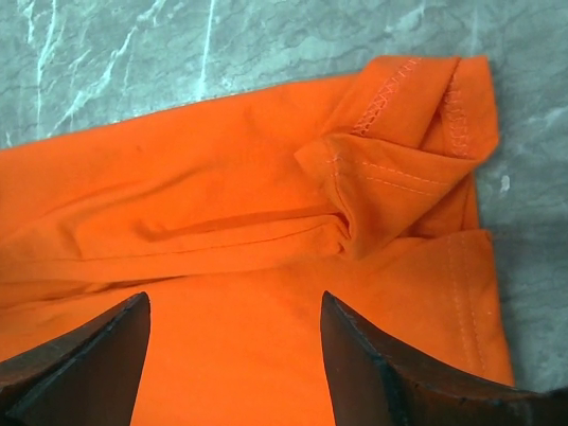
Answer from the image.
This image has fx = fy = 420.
Operator: how much further forward from fingertips to the orange cloth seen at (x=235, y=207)
Round it.
Robot: About 3 inches.
Operator: Is the gripper's aim off the orange cloth by no more than 0.73 inches?
Robot: Nope.
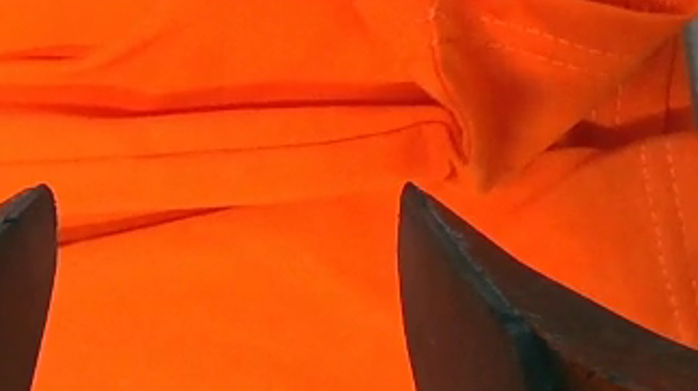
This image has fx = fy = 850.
Operator: how much further forward from fingertips to the orange cloth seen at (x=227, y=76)
Round it.
Robot: About 3 inches.
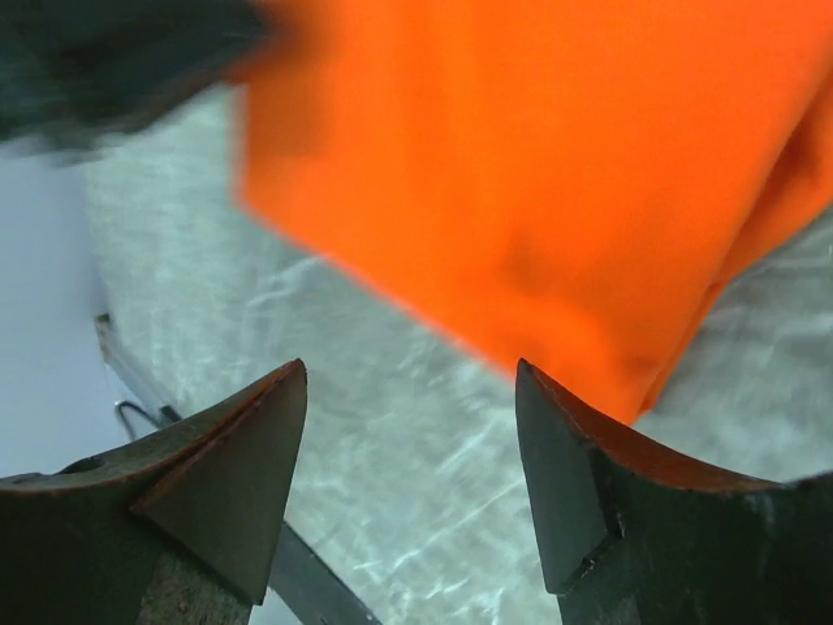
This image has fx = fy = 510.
Operator: how much further forward from fingertips to the orange cloth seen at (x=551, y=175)
Round it.
Robot: About 2 inches.
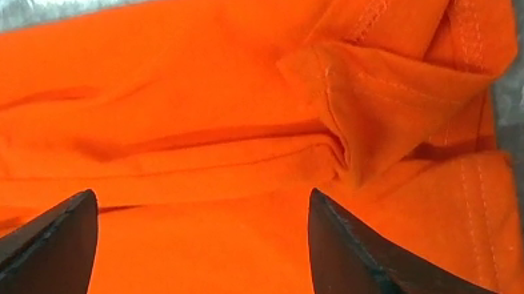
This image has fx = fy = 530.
Operator: how much further forward from fingertips to the orange cloth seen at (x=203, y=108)
Round it.
Robot: About 3 inches.
